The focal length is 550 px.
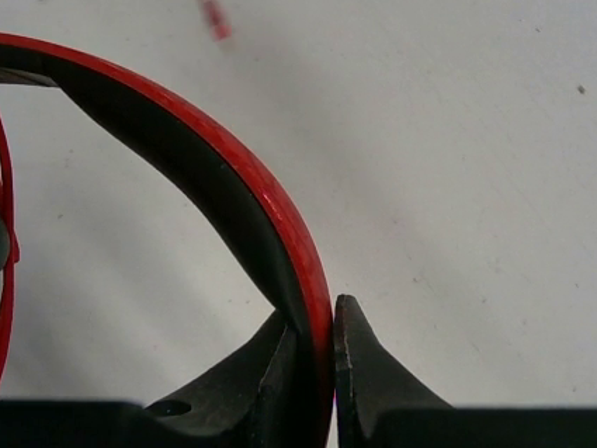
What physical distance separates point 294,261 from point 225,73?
0.282 metres

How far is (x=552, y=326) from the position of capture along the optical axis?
0.348 meters

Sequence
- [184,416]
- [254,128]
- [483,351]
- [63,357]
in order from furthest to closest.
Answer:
[254,128] → [483,351] → [63,357] → [184,416]

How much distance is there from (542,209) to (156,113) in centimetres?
31.9

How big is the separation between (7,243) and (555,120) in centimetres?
35.9

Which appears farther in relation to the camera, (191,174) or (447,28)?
(447,28)

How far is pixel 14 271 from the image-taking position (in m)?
0.326

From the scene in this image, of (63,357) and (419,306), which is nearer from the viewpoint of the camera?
(63,357)

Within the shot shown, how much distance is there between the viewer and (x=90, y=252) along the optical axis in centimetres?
33.4

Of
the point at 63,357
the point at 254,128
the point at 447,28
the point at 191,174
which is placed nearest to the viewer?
the point at 191,174

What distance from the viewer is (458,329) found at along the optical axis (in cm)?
34.3

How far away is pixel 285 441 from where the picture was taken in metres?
0.109

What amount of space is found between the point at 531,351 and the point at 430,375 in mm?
71

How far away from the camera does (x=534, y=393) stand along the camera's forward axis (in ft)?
1.103

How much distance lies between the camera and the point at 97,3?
37.5cm

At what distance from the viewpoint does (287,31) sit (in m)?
0.384

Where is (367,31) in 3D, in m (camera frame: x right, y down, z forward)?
(0.049, -0.136, 0.390)

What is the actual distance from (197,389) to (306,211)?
26.9 centimetres

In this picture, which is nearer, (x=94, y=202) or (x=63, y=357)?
(x=63, y=357)

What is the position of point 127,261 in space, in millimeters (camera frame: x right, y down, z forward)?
(-101, 23, 334)

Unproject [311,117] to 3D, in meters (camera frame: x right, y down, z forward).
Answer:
(0.009, -0.071, 0.370)

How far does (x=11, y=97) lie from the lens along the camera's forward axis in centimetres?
35.3

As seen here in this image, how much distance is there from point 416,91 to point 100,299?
24.6cm
